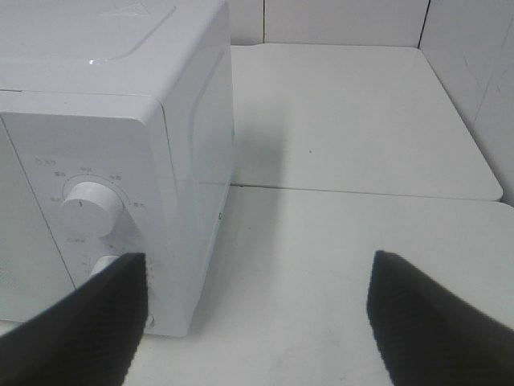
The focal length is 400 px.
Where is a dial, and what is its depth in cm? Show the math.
Position in the image: (92, 207)
Edge pixels: (66, 196), (115, 225)
Apparent span = sqrt((115 - 66)^2 + (225 - 196)^2) = 57 px
True span ≈ 3.6 cm
Depth = focal length * true span / apparent span = 400 * 3.6 / 57 = 25.3 cm
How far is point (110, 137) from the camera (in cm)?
25.1
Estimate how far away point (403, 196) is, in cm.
56.9
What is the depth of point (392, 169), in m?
0.618
